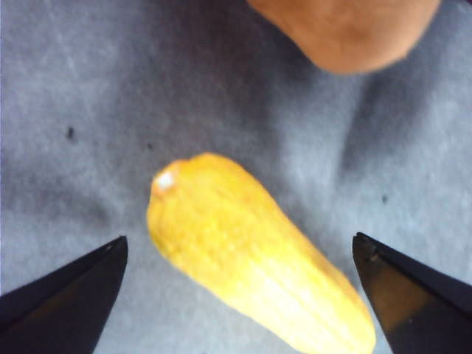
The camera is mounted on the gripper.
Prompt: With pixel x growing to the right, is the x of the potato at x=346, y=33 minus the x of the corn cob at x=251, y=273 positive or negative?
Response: Positive

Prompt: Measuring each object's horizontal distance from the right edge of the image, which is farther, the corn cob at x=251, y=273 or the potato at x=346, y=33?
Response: The corn cob

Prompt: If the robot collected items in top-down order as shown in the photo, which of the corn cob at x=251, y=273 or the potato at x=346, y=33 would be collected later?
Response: The corn cob

